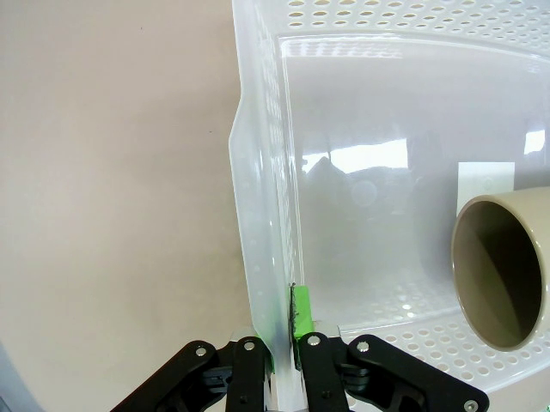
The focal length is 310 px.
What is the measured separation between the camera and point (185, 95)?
0.176 meters

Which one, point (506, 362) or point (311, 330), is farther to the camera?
point (506, 362)

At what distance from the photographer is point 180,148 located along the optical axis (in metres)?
0.184

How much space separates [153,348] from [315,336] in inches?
7.20

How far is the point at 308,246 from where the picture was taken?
0.202m

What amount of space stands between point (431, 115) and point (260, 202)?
0.479ft

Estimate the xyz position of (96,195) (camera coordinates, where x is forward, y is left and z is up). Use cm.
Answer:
(19.2, 11.8, 1.2)

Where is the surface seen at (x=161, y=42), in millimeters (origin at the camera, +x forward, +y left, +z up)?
(166, 67, 106)

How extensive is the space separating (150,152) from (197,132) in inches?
1.29

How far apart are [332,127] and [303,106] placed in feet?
0.071

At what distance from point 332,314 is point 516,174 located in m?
0.181

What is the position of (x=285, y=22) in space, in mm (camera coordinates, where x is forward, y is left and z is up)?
(140, -9, 98)

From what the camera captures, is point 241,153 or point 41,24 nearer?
point 241,153

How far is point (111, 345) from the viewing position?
0.227 m

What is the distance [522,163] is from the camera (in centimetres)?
18.4

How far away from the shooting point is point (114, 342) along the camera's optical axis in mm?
226

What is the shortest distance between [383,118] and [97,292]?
0.787ft

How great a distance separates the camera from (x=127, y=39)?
0.541 ft

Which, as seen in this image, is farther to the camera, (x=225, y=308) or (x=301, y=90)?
(x=225, y=308)

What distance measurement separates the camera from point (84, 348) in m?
0.230

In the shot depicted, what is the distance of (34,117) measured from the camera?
0.580ft
